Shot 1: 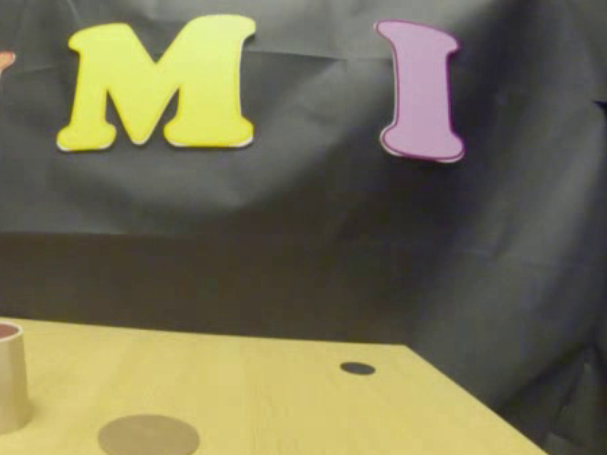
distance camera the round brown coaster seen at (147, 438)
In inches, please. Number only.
11.4
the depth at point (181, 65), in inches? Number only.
28.2
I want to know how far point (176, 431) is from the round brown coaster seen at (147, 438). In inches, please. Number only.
1.1
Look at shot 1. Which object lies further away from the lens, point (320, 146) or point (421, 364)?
point (320, 146)
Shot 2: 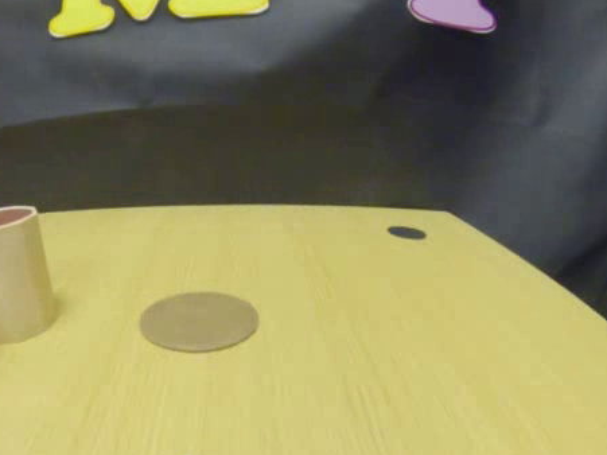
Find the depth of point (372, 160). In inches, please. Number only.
25.6
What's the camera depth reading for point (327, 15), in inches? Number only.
22.7
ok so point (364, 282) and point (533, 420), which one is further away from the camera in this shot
point (364, 282)
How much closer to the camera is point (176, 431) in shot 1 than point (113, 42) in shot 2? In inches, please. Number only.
10.3
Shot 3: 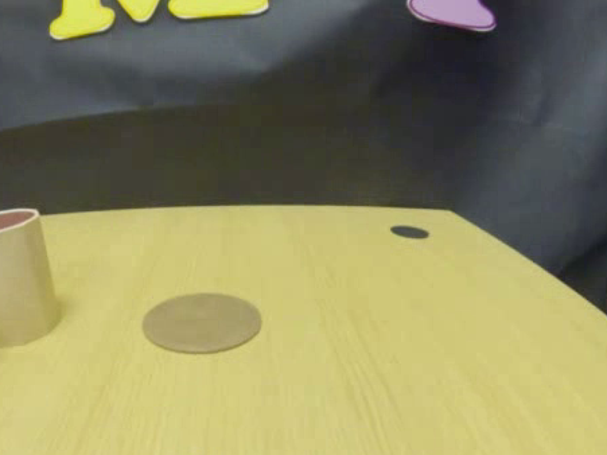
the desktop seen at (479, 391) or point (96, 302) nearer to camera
desktop seen at (479, 391)
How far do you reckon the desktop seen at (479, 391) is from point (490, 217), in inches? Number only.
20.2
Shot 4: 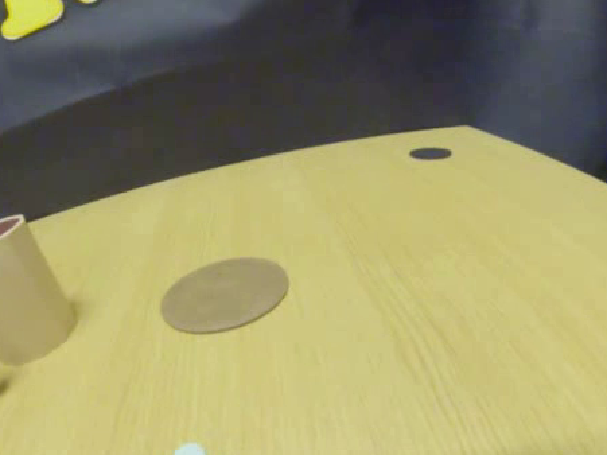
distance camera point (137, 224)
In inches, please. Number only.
17.7
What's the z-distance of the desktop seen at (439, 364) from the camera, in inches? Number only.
7.5
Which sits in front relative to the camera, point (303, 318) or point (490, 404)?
point (490, 404)
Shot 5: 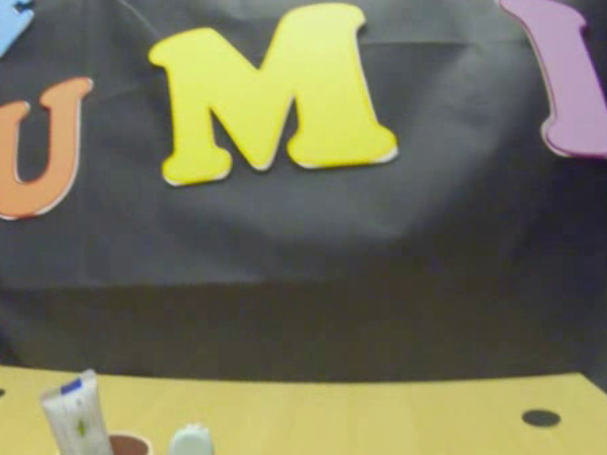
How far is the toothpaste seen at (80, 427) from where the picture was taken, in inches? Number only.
7.8
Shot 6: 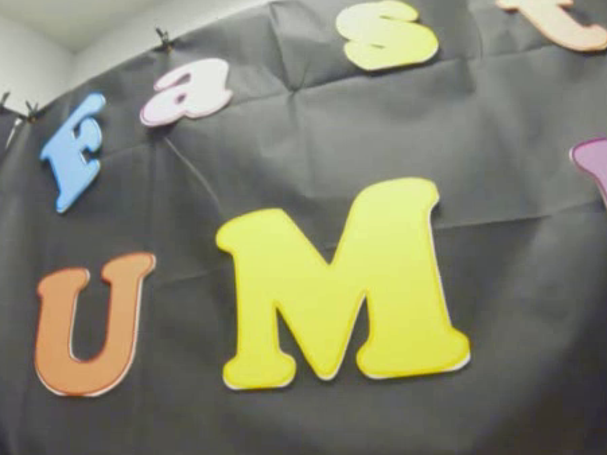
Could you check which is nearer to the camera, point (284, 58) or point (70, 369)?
point (70, 369)
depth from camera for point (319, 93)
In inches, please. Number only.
31.8
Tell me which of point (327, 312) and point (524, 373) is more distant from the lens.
point (327, 312)
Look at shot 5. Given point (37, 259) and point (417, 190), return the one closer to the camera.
point (417, 190)
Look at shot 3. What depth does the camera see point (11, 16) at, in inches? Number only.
21.5
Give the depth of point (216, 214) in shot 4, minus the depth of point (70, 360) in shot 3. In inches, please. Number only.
7.7
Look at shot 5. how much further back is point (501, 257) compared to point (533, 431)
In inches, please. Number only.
6.3
